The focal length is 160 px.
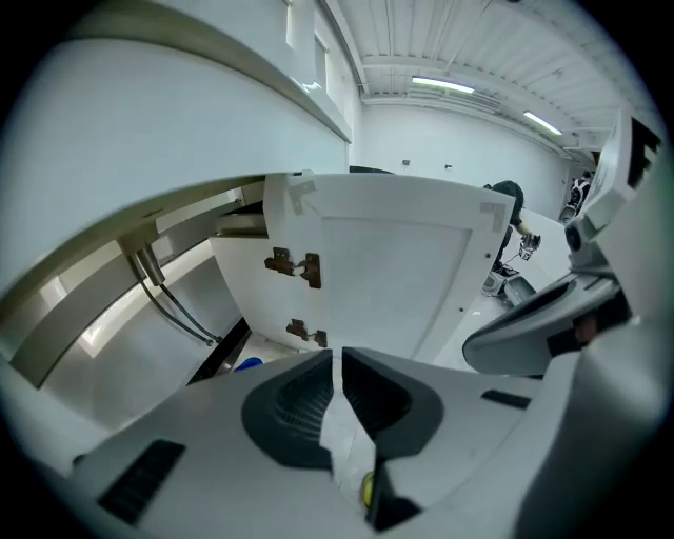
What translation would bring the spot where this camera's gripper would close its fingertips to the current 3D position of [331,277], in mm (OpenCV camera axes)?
(-16, -41, 134)

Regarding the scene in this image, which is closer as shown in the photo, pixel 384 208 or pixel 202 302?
pixel 384 208

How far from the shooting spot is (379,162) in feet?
11.080

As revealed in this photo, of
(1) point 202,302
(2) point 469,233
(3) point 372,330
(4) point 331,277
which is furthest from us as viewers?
(1) point 202,302

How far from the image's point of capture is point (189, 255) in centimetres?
43.3

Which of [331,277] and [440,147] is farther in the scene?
[440,147]

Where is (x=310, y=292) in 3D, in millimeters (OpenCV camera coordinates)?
(-46, 39, 269)

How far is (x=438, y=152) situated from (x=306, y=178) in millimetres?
4487

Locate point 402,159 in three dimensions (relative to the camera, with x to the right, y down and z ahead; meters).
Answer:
(1.570, -2.626, 3.190)

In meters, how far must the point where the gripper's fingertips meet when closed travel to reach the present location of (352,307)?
0.161

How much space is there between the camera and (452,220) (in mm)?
159

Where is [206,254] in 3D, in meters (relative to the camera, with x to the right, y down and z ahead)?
(-0.472, -0.056, 0.486)

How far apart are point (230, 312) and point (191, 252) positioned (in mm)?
302

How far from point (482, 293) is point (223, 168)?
141.5 cm

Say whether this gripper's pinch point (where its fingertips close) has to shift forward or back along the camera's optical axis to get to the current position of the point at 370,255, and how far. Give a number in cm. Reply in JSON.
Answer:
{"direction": "forward", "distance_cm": 10.0}

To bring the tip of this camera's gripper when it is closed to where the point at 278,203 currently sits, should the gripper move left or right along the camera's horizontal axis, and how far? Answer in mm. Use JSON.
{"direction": "left", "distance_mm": 90}

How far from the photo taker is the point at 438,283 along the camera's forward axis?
0.208 meters

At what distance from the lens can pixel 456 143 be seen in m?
2.611

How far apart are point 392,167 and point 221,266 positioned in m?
4.234

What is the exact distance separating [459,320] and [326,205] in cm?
28.4

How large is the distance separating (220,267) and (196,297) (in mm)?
263

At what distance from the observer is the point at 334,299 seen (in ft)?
0.879

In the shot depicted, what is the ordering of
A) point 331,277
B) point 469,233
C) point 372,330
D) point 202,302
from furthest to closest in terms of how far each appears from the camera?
point 202,302 → point 372,330 → point 331,277 → point 469,233

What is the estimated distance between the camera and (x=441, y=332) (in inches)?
9.96

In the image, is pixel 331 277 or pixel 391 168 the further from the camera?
pixel 391 168

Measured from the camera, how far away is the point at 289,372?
0.233 feet

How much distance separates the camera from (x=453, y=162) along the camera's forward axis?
9.426 ft
